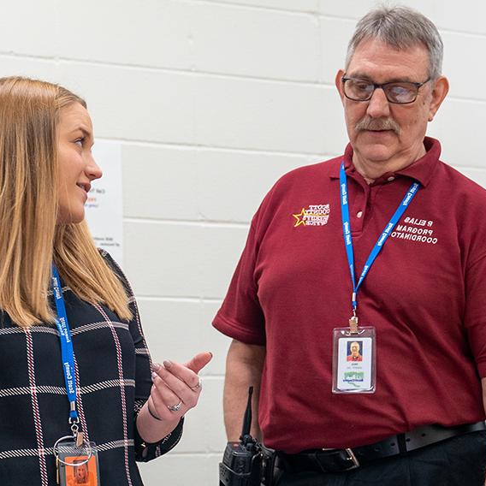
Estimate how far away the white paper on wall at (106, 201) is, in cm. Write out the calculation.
Endpoints: (114, 141), (114, 260)
Actual size: about 32.5 cm
Size in pixels = 260 - 141 = 119 px
Focal length: about 1130 px
Depth = focal length * actual size / size in pixels = 1130 * 32.5 / 119 = 308.6 cm
